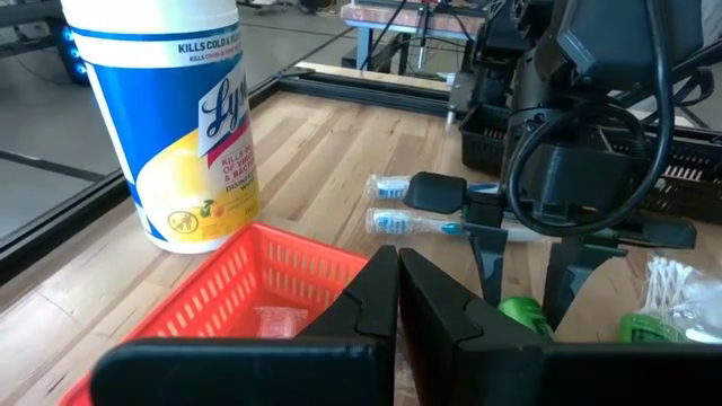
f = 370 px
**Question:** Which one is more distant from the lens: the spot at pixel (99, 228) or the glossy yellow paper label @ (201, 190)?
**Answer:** The spot at pixel (99, 228)

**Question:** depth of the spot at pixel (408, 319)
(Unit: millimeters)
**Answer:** 89mm

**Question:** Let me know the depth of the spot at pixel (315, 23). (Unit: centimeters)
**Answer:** 477.7cm

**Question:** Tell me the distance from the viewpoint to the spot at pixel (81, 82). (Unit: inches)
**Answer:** 120.6in

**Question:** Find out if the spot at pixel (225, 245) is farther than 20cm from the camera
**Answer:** Yes

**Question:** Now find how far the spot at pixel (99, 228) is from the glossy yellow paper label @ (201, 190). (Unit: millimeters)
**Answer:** 137mm

